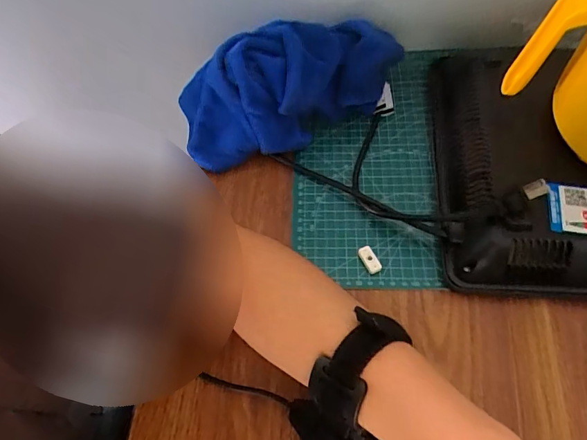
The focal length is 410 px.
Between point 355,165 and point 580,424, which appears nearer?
point 580,424

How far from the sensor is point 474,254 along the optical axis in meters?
0.353

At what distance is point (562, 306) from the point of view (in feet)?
1.172

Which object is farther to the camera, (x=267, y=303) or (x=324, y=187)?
(x=324, y=187)

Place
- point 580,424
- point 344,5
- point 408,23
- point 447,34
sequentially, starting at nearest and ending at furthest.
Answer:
point 580,424 < point 344,5 < point 408,23 < point 447,34

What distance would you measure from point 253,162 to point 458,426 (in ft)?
1.031

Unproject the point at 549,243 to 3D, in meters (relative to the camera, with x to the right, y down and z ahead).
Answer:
(0.207, 0.019, 0.334)

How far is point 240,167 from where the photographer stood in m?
0.447

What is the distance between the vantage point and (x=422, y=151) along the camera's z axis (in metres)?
0.440

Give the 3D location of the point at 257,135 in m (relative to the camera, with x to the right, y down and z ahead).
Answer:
(-0.037, -0.088, 0.435)

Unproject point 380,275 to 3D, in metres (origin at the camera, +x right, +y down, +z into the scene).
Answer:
(0.080, 0.051, 0.380)

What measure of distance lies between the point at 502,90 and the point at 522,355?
0.752 feet

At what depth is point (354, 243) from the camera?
1.303ft

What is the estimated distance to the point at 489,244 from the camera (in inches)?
13.60

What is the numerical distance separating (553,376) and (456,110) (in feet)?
0.893

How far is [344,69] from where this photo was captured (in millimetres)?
437

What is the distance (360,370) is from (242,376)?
0.152 m

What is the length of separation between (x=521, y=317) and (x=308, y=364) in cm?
20.6

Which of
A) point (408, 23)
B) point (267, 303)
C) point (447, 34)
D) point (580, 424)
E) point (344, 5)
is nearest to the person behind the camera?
point (267, 303)

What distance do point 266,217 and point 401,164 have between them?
153 mm

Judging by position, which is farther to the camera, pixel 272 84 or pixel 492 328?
pixel 272 84

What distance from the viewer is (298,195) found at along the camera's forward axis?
0.426 metres

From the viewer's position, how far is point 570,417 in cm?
32.2
